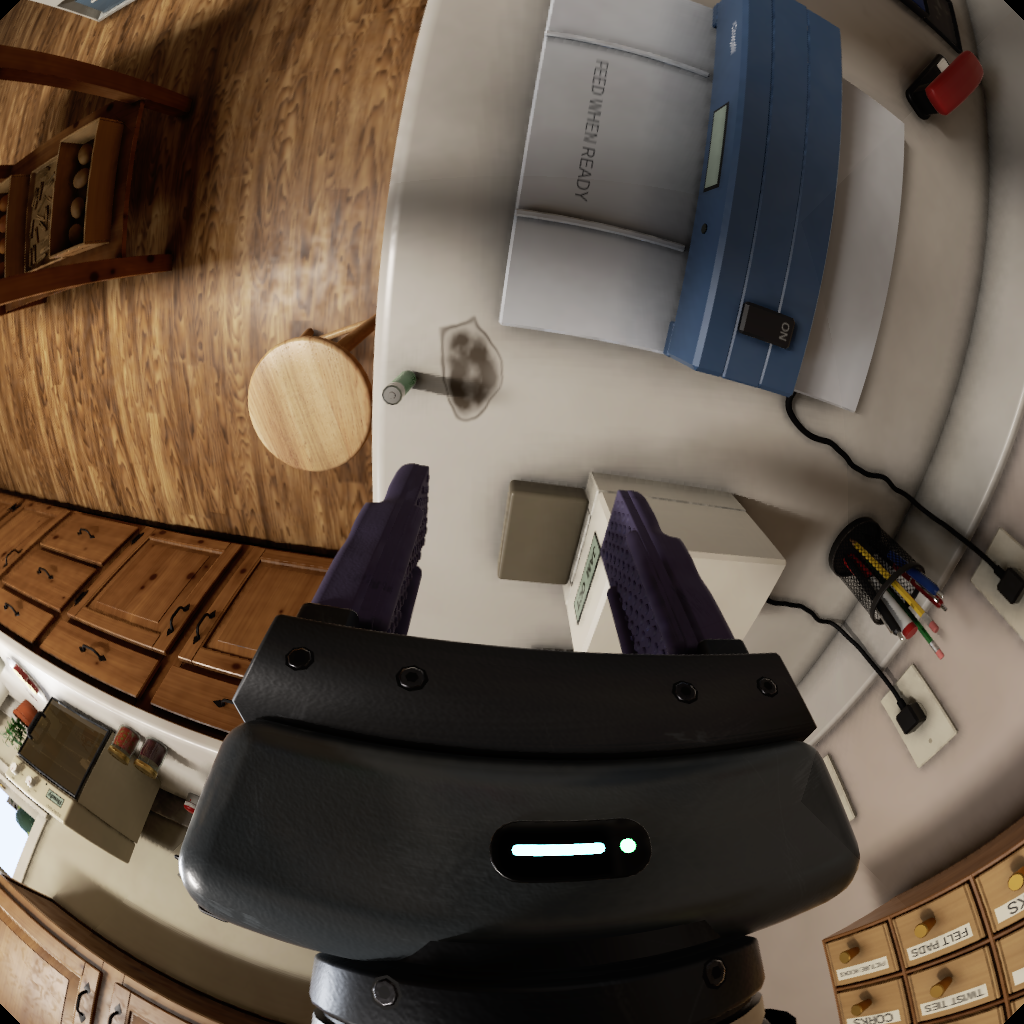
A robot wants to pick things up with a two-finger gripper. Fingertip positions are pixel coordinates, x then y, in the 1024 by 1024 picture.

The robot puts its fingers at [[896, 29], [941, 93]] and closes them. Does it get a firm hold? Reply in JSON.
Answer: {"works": false, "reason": "finger_hits_object"}

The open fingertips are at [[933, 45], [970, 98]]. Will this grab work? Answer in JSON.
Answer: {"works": true}

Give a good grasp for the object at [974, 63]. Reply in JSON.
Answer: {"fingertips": [[925, 49], [965, 112]]}

